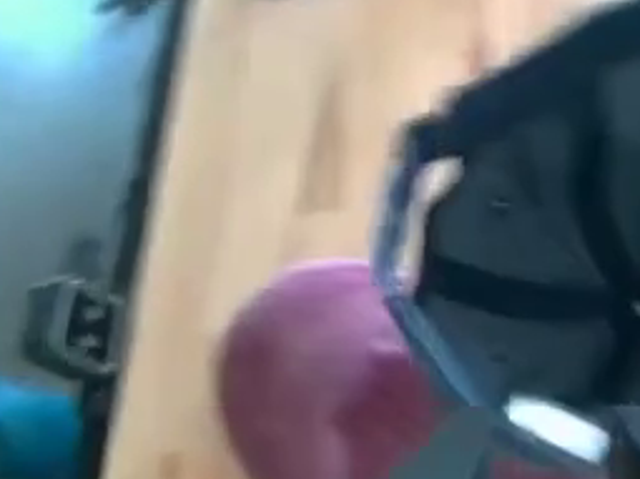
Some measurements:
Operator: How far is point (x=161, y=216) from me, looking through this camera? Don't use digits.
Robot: Fifty-five centimetres
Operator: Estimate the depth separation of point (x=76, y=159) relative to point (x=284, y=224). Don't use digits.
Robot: One hundred thirty-six centimetres
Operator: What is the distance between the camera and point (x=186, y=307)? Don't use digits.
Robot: Fifty-one centimetres
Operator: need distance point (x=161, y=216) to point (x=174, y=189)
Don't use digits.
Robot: Two centimetres
